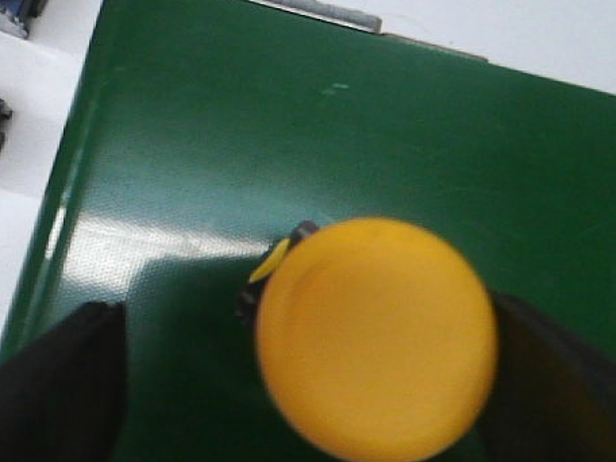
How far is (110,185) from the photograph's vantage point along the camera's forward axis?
17.5 centimetres

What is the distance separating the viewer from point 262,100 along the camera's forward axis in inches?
7.15

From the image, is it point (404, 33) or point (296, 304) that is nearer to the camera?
point (296, 304)

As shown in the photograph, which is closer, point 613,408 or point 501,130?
point 613,408

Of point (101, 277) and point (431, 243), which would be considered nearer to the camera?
point (431, 243)

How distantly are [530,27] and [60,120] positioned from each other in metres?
0.189

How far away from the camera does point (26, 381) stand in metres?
0.087

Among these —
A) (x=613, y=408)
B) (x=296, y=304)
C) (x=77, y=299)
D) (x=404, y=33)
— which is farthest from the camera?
(x=404, y=33)

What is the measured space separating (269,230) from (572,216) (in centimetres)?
8.5

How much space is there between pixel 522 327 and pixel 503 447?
0.022 m

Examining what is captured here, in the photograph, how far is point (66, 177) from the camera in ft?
0.577

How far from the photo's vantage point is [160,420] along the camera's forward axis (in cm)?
17.2

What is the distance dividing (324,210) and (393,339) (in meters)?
0.073

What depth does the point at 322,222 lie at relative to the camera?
0.595 ft

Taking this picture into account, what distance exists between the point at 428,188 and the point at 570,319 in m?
0.052

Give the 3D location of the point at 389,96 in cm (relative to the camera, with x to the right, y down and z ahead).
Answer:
(2.3, -3.8, 18.6)

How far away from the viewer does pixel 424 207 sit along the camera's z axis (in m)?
0.184

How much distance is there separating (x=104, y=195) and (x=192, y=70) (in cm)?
4.1

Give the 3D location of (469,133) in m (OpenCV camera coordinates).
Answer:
(0.046, -0.028, 0.187)

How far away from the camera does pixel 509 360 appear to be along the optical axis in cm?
11.1

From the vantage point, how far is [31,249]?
17.5cm

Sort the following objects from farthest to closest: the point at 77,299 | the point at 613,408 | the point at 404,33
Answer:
the point at 404,33, the point at 77,299, the point at 613,408

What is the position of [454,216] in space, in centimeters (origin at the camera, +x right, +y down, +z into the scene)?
(4.1, -0.4, 18.5)
